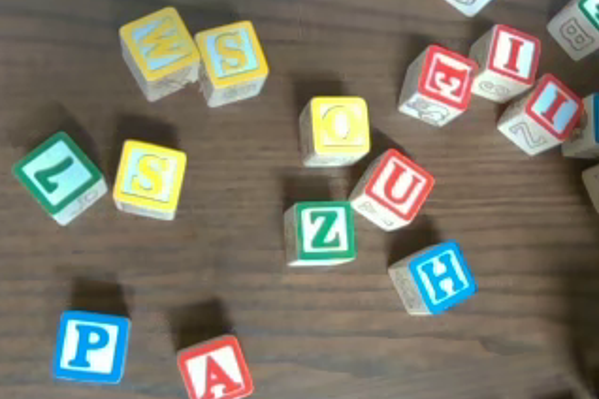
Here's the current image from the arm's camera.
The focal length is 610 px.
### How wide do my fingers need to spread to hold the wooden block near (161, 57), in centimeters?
3.3 centimeters

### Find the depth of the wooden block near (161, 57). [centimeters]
29.8 centimeters

